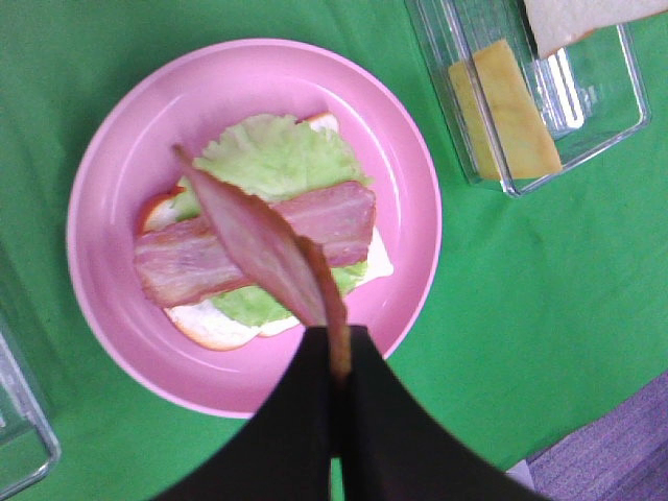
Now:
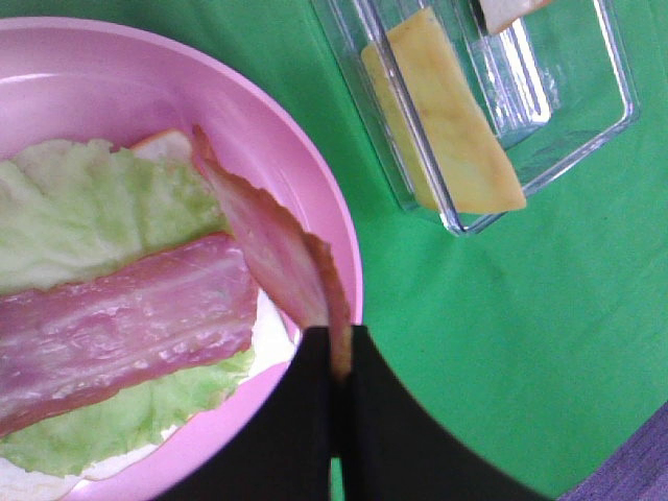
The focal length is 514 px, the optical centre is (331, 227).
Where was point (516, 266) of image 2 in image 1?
[552, 235]
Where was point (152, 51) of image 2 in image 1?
[324, 61]
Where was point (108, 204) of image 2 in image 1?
[290, 155]
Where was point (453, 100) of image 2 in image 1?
[516, 99]
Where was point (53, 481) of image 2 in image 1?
[243, 330]
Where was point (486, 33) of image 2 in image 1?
[537, 58]
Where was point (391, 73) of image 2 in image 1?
[474, 81]
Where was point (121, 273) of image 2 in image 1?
[294, 200]
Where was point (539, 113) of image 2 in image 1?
[575, 118]
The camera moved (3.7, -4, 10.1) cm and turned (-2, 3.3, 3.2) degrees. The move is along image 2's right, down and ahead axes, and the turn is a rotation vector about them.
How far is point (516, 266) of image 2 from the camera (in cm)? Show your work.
Same point in image 1: (552, 235)
Lens distortion: small
Corrected for the turn = (552, 235) rotated by (2, -3.3, -3.2) degrees = (517, 206)
Parallax in y = 206 - 266 = -60 px
Pixels from centre = 206 - 227 = -21 px
Depth = (focal length · move down - pixels from centre · move ahead) / parallax = (514 · (-4) - (-21) · 10.1) / (-60) = (-2056 - (-212.1)) / (-60) = -1843.9 / (-60) = 30.7 cm
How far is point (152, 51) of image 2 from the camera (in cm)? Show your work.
Same point in image 1: (324, 61)
Lens distortion: small
Corrected for the turn = (324, 61) rotated by (2, -3.3, -3.2) degrees = (284, 42)
Parallax in x = 284 - 152 = 132 px
Pixels from centre = 284 - 331 = -47 px
Depth = (focal length · move right - pixels from centre · move ahead) / parallax = (514 · 3.7 - (-47) · 10.1) / 132 = (1901.8 - (-474.7)) / 132 = 2376.5 / 132 = 18.0 cm
